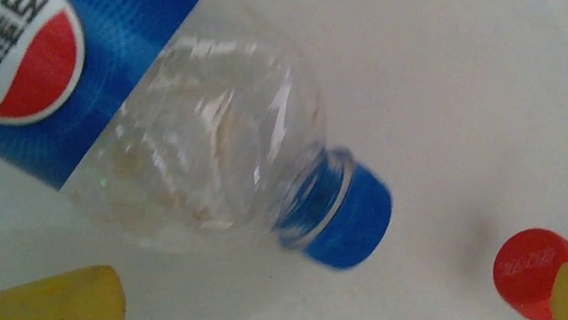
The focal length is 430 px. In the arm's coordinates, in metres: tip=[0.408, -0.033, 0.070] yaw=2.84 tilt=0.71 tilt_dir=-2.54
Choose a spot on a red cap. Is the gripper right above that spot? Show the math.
Red cap: pixel (525, 272)
Spot straight below the gripper: (262, 248)
Offset right in the picture ≈ 0.079 m
Offset up in the picture ≈ -0.009 m
Picture right, in the arm's axes = (cos(yaw), sin(yaw)) = (cos(2.84), sin(2.84)) = (-0.955, 0.297)
Picture up, in the arm's axes = (-sin(yaw), cos(yaw)) = (-0.297, -0.955)
Move = offset right · picture right + offset up · picture up = 0.079 · (-0.955, 0.297) + (-0.009) · (-0.297, -0.955) = (-0.073, 0.032) m
Target = tip + move = (0.408, -0.033) + (-0.073, 0.032) = (0.335, -0.001) m
Length of the move = √((-0.073)² + 0.032²) = 0.080 m
Lined up (within 0.02 m)? 0.080 ≥ 0.02, so no
